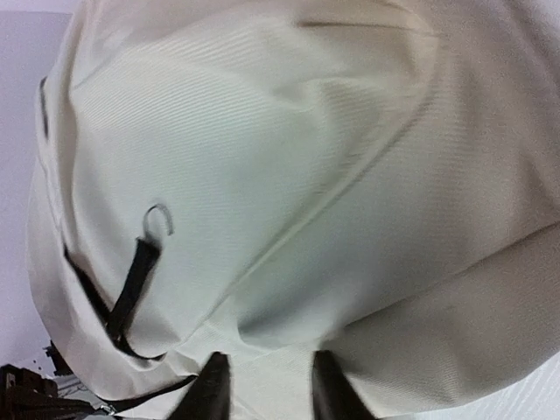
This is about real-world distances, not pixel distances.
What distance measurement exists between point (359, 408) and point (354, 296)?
0.031 metres

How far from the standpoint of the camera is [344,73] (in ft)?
0.201

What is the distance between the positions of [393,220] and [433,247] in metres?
0.012

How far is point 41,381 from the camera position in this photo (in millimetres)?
220

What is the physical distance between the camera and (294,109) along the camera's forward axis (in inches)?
2.70

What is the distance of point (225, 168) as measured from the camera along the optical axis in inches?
3.24

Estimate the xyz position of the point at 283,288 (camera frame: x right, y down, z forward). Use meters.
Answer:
(0.003, 0.023, 0.088)

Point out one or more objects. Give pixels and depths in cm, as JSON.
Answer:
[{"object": "cream fabric", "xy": [289, 175], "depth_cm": 7.4}]

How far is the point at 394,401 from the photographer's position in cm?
8.0

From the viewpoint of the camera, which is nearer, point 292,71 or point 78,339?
point 292,71

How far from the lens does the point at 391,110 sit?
6.1cm

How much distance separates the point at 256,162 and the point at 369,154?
0.029 metres

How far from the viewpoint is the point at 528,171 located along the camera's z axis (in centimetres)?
5.0

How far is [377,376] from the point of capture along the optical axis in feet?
0.270

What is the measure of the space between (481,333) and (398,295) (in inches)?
1.06

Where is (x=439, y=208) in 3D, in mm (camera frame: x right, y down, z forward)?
(38, 0, 62)

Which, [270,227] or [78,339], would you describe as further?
[78,339]

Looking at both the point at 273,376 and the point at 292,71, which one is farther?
the point at 273,376
